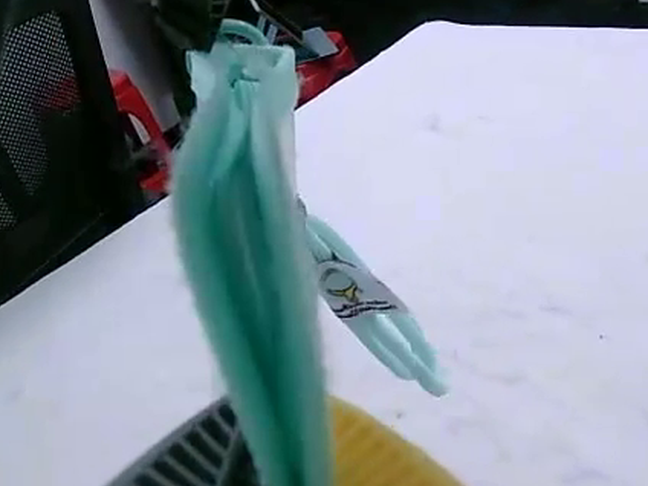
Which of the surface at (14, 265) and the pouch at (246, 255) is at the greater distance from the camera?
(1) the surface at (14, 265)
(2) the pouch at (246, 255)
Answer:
(1)
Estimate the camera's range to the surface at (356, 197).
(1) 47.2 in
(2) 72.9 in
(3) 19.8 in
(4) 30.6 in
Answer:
(3)
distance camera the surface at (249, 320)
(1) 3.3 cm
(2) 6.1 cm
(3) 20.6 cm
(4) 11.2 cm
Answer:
(4)
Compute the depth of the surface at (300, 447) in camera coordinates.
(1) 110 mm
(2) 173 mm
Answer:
(1)
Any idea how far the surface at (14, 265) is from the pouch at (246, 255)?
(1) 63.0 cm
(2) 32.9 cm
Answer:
(1)
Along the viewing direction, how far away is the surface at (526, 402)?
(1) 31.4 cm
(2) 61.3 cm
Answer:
(1)
